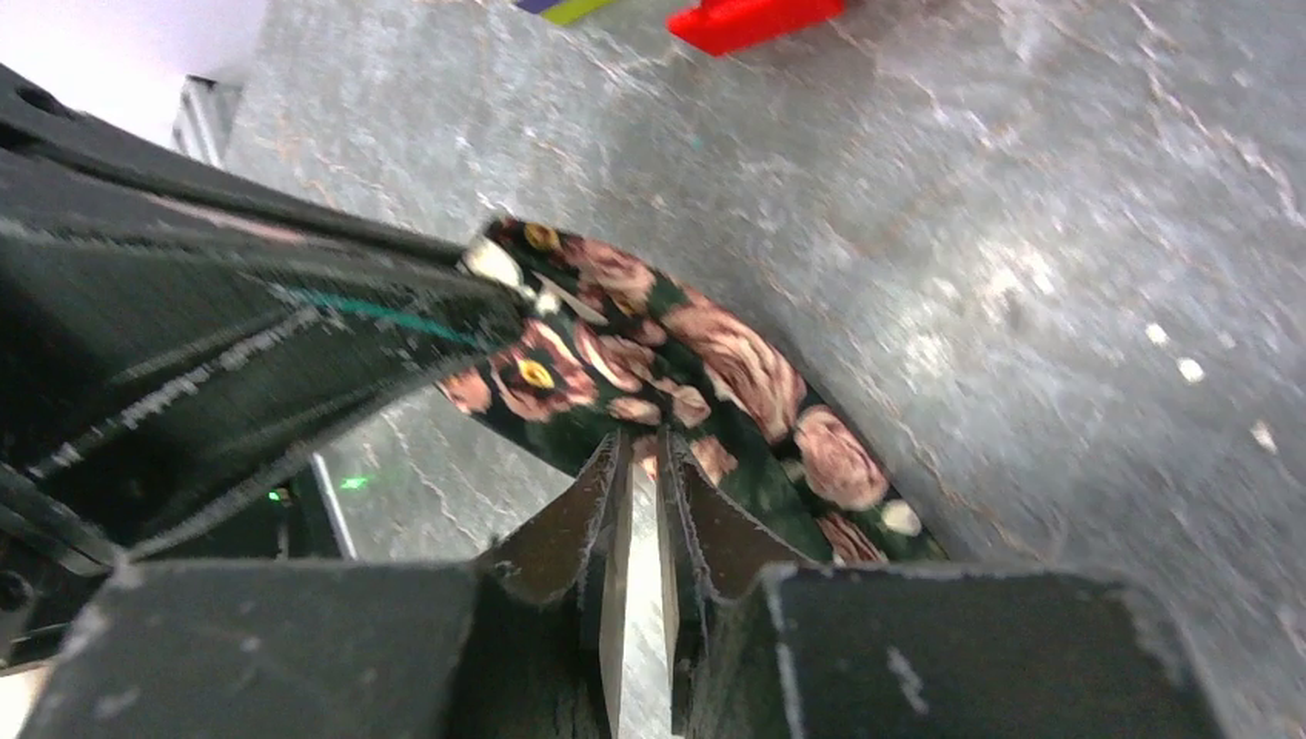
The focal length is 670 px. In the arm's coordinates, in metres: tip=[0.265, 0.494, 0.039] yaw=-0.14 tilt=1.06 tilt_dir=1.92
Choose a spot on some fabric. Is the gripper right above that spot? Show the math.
Fabric: pixel (636, 357)
Spot straight below the gripper: (642, 446)
Error right in the image ≈ 0.006 m
Error up in the image ≈ 0.020 m
Image right, in the arm's axes = (cos(yaw), sin(yaw)) = (cos(-0.14), sin(-0.14)) = (0.990, -0.140)
Image up, in the arm's axes = (-sin(yaw), cos(yaw)) = (0.140, 0.990)
Move = error right × image right + error up × image up = 0.006 × (0.990, -0.140) + 0.020 × (0.140, 0.990) = (0.009, 0.019) m
New position = tip + move = (0.265, 0.494) + (0.009, 0.019) = (0.274, 0.513) m
Length of the move = √(0.009² + 0.019²) = 0.021 m
Lined up (within 0.02 m)? 0.021 ≥ 0.02, so no
